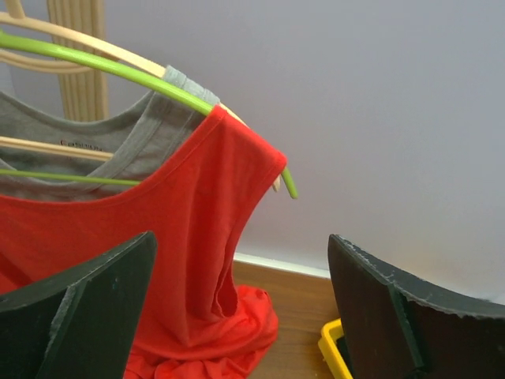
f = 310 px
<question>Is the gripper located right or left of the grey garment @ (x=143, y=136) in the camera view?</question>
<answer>Right</answer>
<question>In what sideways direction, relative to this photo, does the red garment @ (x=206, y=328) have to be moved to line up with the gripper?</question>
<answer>Right</answer>
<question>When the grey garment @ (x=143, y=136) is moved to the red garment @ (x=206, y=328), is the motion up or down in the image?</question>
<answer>Down</answer>
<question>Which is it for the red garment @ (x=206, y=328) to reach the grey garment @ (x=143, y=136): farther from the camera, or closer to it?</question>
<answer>Closer</answer>
